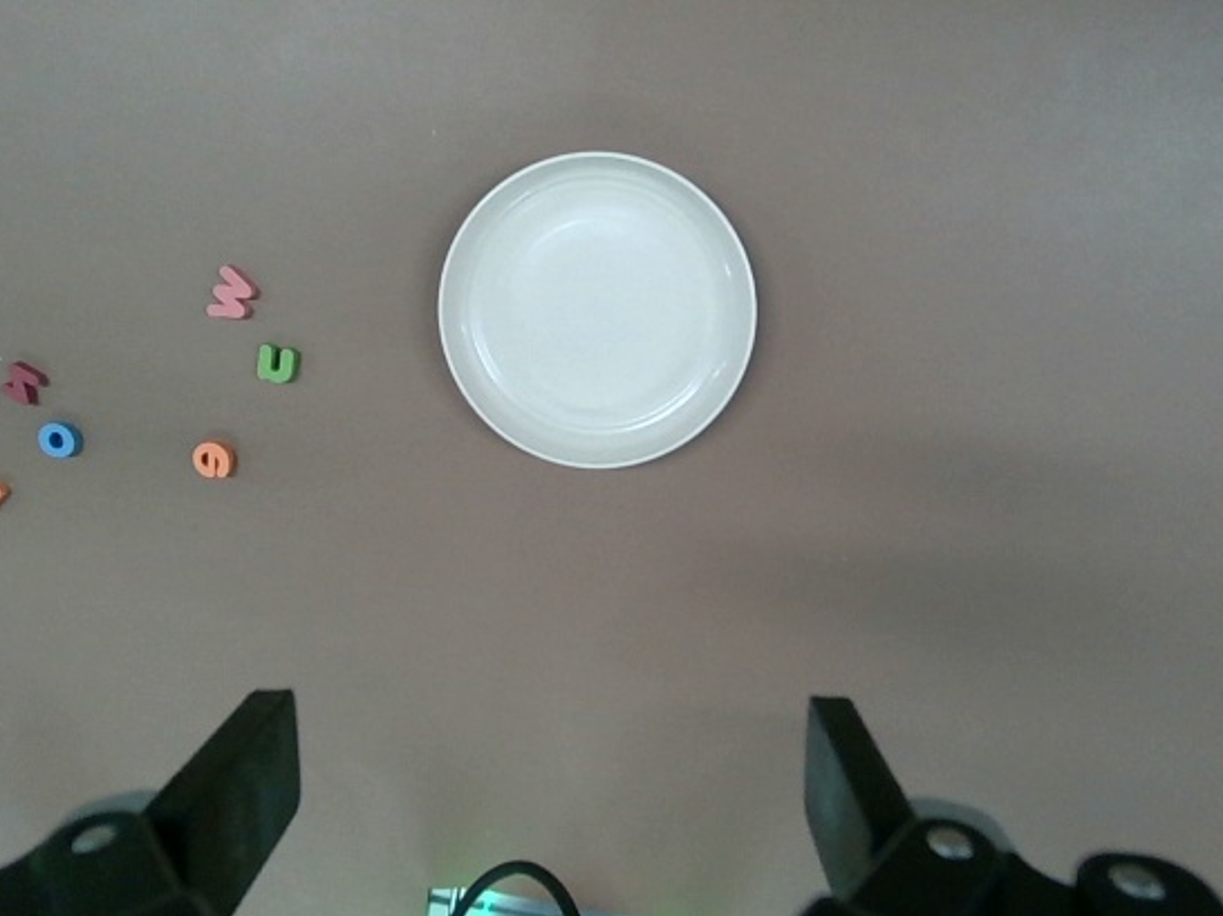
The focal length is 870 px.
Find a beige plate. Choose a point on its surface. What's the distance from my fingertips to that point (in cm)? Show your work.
Where the fingertips would meet: at (560, 715), depth ≈ 16.4 cm
Beige plate: at (596, 307), depth ≈ 55.9 cm
Ahead = object depth - fingertip depth = 55.9 - 16.4 = 39.5 cm
Right of the fingertips ≈ -0.2 cm
Down from the fingertips ≈ -11.9 cm
Total distance = sqrt(ahead^2 + right^2 + down^2) = sqrt(39.5^2 + (-0.2)^2 + (-11.9)^2) = 41.3 cm
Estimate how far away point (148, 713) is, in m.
0.652
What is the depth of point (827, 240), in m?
0.549
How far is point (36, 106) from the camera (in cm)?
55.0
